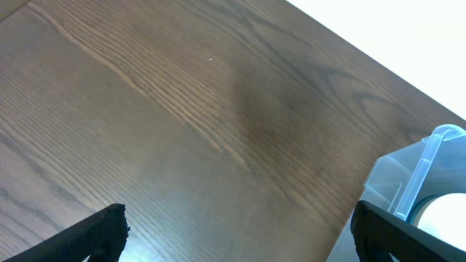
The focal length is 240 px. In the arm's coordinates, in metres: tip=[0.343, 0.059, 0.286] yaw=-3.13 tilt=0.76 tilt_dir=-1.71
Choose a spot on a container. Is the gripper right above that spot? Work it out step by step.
Container: at (419, 172)
Going straight down, the gripper lands at: (205, 205)
Error right in the picture ≈ 0.256 m
Error up in the picture ≈ 0.043 m
Picture right, in the arm's axes = (cos(yaw), sin(yaw)) = (cos(-3.13), sin(-3.13)) = (-1.000, -0.012)
Picture up, in the arm's axes = (-sin(yaw), cos(yaw)) = (0.012, -1.000)
Move = error right × picture right + error up × picture up = 0.256 × (-1.000, -0.012) + 0.043 × (0.012, -1.000) = (-0.255, -0.046) m
Goal = tip + move = (0.343, 0.059) + (-0.255, -0.046) = (0.088, 0.013) m
Distance to move = √((-0.255)² + (-0.046)²) = 0.259 m
Lined up (within 0.02 m)? 0.259 ≥ 0.02, so no
